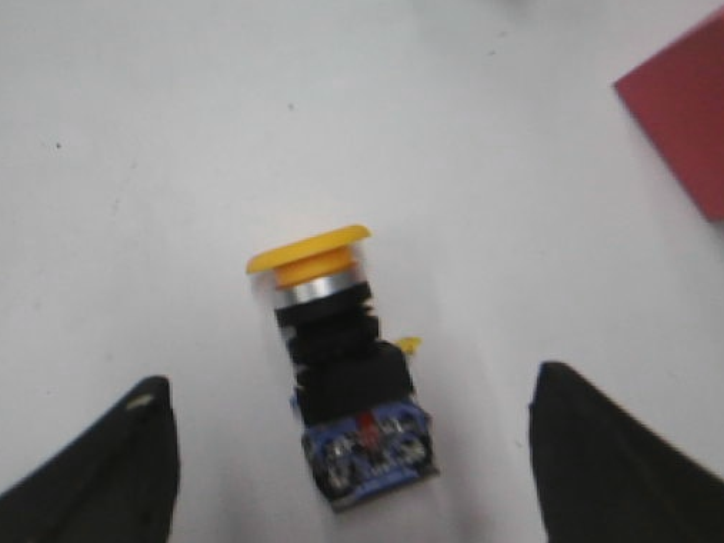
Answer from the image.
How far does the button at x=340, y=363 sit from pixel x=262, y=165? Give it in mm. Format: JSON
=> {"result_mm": 72}
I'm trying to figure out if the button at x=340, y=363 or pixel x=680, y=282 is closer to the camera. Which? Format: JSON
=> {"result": "button at x=340, y=363"}
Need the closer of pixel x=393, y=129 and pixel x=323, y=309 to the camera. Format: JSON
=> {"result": "pixel x=323, y=309"}
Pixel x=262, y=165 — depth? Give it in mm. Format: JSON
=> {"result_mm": 230}
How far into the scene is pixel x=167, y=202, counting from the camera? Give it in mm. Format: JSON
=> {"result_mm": 224}
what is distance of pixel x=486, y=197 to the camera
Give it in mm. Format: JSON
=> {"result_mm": 239}
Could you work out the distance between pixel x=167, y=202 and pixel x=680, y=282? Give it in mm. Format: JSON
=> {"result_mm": 174}
